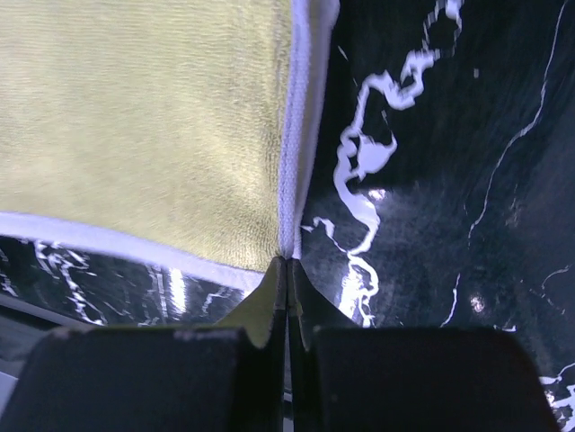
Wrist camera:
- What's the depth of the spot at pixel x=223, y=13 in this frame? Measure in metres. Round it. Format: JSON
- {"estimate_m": 0.14}
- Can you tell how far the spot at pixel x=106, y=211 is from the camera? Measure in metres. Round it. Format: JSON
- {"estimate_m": 0.21}
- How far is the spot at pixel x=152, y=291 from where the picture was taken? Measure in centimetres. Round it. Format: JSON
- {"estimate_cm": 25}
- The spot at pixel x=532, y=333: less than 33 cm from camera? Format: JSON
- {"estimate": true}
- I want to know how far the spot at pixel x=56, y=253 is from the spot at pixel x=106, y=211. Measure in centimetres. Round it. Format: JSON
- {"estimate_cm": 9}
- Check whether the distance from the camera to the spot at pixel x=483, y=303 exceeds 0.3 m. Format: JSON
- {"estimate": false}
